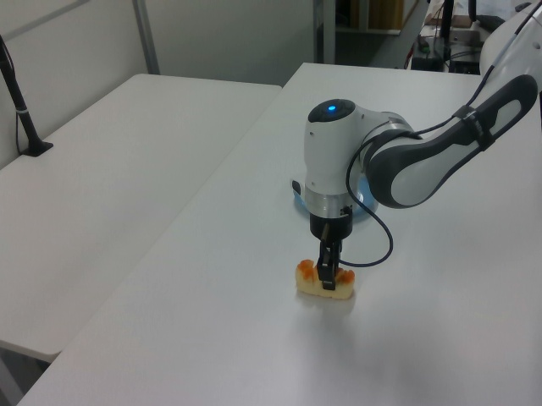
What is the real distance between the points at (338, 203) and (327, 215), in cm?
2.9
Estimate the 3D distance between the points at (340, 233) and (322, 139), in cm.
18.3
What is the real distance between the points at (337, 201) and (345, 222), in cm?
5.6
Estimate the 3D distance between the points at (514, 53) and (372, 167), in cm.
24.0
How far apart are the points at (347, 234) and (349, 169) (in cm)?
13.5
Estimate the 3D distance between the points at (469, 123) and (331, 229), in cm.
27.5
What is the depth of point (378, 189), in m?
0.721
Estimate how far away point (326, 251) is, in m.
0.877
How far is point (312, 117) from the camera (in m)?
0.755
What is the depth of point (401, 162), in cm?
69.4
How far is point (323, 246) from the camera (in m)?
0.872
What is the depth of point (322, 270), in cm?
86.7
